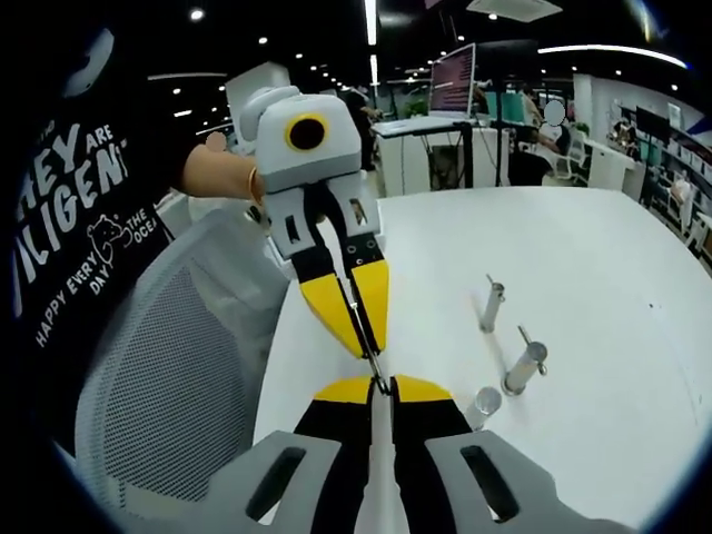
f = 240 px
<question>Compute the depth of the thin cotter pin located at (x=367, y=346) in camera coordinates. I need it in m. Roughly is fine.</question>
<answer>It's about 0.12 m away.</answer>
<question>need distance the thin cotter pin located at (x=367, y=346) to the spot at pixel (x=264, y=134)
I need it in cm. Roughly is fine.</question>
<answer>They're about 14 cm apart.</answer>
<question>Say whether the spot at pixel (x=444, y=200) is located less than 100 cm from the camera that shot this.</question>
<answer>yes</answer>
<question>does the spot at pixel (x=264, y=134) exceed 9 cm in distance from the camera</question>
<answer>yes</answer>
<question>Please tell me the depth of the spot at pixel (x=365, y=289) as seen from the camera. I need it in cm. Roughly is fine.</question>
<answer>Approximately 13 cm.</answer>
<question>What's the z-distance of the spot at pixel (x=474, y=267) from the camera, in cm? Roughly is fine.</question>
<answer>The depth is 31 cm.</answer>
